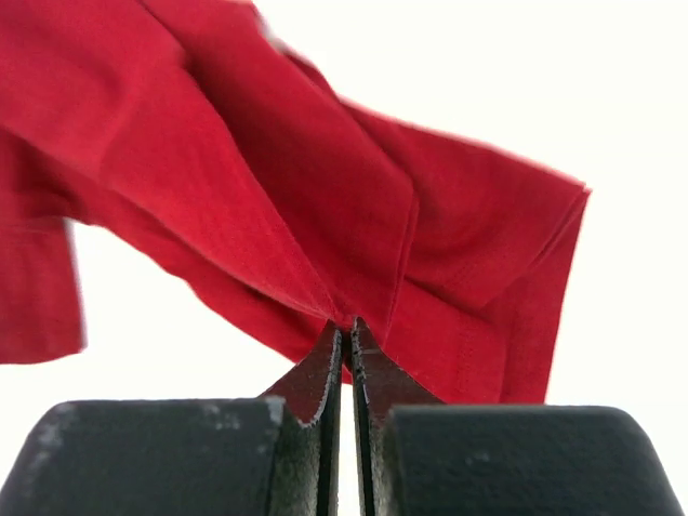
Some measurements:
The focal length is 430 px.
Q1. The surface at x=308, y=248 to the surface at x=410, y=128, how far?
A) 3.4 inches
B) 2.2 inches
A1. A) 3.4 inches

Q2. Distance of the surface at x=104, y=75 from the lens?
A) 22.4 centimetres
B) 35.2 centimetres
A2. A) 22.4 centimetres

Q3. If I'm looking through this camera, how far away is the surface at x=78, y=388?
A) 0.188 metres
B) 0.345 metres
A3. B) 0.345 metres

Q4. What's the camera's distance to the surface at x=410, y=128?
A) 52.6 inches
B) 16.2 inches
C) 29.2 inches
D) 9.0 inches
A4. D) 9.0 inches

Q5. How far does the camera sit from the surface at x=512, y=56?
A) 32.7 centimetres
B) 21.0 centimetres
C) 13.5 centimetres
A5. B) 21.0 centimetres

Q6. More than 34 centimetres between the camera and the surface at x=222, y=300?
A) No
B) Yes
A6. A) No

